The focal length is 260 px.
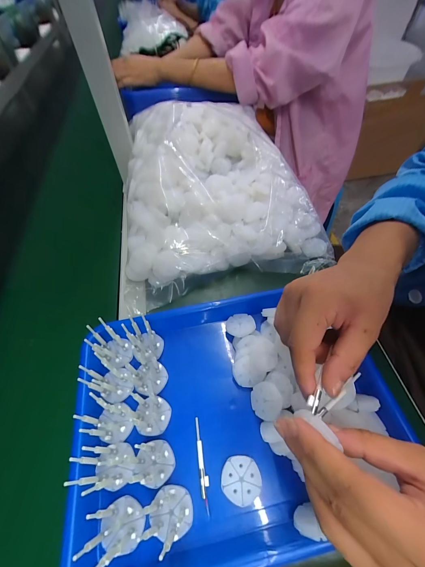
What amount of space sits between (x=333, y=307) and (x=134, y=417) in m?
0.24

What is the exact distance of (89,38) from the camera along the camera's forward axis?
0.34 metres

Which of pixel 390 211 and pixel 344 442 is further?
pixel 390 211

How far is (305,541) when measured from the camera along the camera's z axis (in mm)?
211

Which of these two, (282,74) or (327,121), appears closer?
(282,74)

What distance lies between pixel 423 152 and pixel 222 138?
34.2 centimetres

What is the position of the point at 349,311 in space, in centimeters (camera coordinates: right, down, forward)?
(11.0, 2.2, 20.5)

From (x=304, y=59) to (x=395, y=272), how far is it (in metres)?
0.63

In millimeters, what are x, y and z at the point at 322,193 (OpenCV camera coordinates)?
(376, -307, 870)

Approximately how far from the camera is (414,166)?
0.33 m

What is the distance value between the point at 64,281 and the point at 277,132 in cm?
70.9

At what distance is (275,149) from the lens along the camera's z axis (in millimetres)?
483

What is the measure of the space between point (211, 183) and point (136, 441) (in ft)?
1.30

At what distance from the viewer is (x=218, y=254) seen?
1.256 feet

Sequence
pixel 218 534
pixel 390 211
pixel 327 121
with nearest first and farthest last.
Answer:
pixel 218 534 → pixel 390 211 → pixel 327 121

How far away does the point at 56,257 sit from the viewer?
61.4cm

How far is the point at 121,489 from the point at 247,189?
16.98 inches

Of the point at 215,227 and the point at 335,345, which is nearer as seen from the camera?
the point at 335,345

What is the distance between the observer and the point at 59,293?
24.62 inches

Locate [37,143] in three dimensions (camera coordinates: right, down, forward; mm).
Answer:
(-860, -686, 1253)

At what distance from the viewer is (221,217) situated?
410 millimetres

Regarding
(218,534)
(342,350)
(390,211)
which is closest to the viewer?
(342,350)

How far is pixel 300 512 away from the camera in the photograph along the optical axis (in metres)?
0.23
